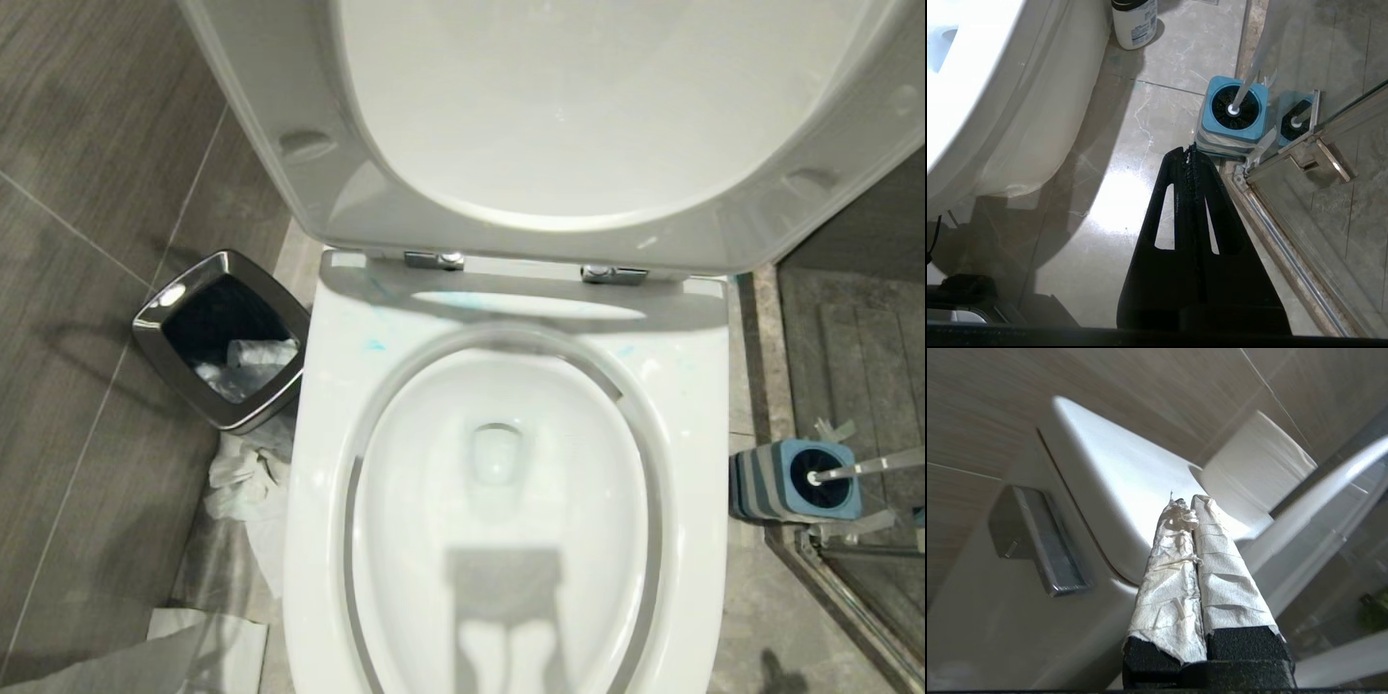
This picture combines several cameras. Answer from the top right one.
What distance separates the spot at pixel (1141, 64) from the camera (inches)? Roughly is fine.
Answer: about 27 inches
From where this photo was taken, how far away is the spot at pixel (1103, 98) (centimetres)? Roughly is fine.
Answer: about 67 centimetres
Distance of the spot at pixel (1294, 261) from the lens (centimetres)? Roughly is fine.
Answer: about 59 centimetres
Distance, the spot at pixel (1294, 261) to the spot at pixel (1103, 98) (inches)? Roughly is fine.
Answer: about 20 inches
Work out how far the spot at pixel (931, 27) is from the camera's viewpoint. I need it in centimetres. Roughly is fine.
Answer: about 45 centimetres
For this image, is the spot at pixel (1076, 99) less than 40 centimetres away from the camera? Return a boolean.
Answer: false
